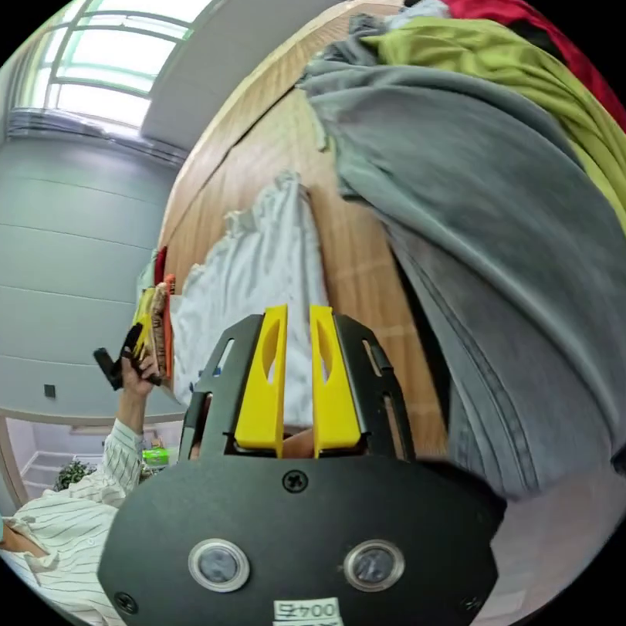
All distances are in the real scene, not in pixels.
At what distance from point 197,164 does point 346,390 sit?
1.326 m

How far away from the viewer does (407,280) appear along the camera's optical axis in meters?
0.177

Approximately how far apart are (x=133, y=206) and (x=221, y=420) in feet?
8.158

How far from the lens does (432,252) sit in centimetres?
11.7

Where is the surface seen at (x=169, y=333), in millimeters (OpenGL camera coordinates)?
(-518, -70, -672)

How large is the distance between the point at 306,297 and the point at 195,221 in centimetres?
67.5

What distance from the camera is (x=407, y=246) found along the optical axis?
14.4 centimetres

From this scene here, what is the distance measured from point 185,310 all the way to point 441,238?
60.1 centimetres

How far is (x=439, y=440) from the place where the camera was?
0.136 m

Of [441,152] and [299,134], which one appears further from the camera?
[299,134]

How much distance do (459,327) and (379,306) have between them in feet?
0.268

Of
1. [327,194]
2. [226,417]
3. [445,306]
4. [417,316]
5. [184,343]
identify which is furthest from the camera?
[184,343]

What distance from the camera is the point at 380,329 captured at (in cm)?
18.9

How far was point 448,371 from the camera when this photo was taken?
140 mm

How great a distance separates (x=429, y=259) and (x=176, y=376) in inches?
25.48

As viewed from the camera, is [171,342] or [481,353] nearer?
[481,353]

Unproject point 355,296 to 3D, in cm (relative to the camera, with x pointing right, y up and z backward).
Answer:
(4.2, 1.7, -21.2)

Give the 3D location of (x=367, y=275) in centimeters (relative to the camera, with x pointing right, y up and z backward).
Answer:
(5.3, 3.6, -20.7)

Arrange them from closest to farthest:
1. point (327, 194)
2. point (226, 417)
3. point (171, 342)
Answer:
point (226, 417)
point (327, 194)
point (171, 342)

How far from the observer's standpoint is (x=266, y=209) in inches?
12.13

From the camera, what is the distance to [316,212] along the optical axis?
0.266 meters

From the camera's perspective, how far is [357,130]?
0.149m

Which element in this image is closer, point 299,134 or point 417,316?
point 417,316
